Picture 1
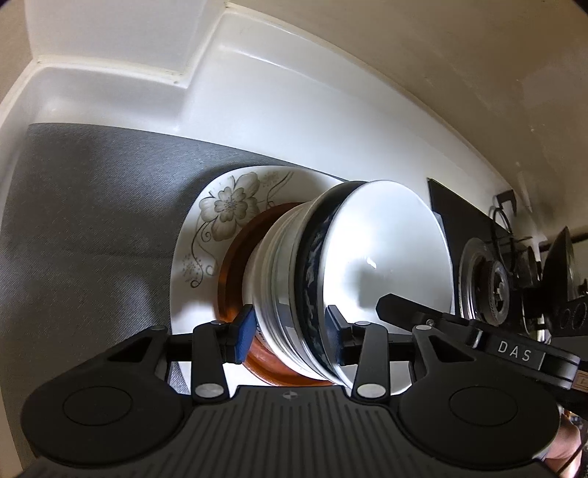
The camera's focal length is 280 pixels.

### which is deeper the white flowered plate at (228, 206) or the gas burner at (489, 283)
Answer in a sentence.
The gas burner is further.

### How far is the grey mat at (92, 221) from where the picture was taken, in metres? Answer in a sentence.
That's 0.157 meters.

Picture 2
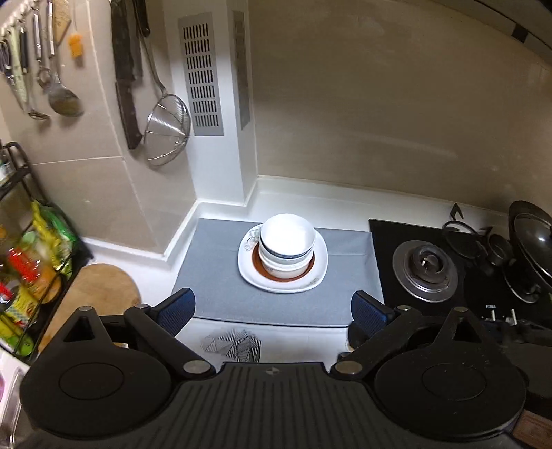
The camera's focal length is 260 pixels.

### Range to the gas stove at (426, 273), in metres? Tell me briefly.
Close to 0.561 meters.

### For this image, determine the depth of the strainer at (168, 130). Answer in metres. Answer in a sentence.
I'd estimate 0.454 meters.

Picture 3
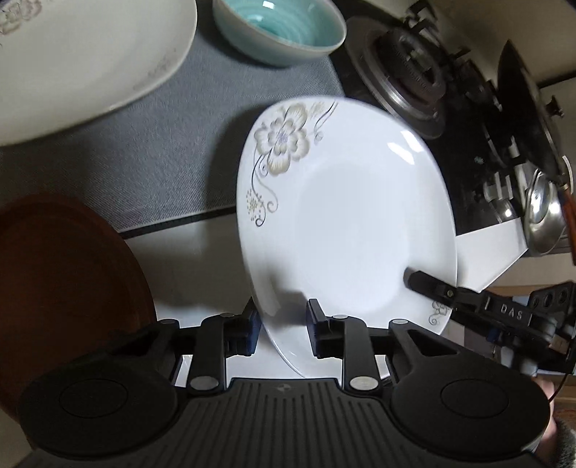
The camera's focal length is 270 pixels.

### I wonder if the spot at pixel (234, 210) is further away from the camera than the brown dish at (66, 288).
Yes.

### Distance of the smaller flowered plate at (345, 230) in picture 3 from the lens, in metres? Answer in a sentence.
I'd estimate 0.192 meters.

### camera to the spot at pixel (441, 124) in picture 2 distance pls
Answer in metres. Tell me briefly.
Somewhere near 0.573 meters.

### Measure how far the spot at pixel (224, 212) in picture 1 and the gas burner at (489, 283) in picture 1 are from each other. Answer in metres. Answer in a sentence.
I get 0.416 meters.

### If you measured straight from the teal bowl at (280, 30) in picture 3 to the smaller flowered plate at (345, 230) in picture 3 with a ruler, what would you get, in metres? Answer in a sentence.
I'd say 0.200 meters.

